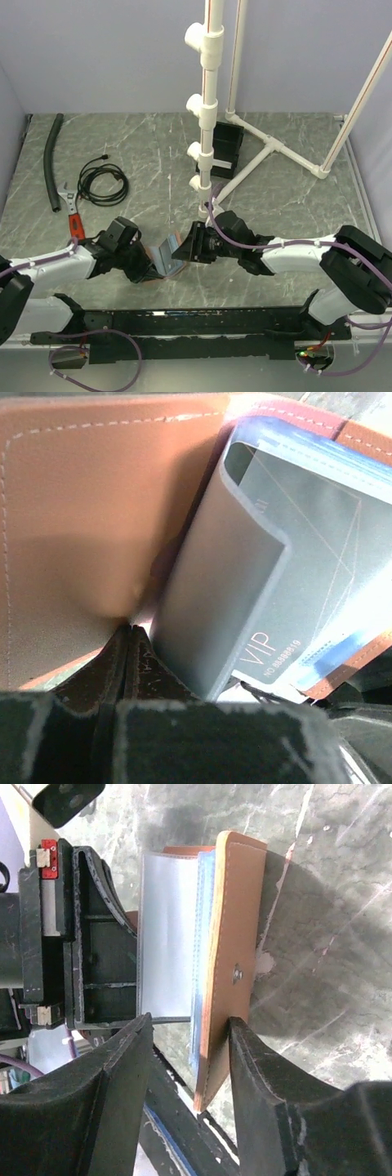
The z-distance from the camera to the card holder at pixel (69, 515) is seventy-five millimetres.
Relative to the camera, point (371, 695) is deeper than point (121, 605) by eighty millimetres.
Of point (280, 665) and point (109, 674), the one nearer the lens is point (109, 674).
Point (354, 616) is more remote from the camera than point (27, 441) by sixty-three millimetres.
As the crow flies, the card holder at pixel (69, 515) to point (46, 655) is fifty-four millimetres.
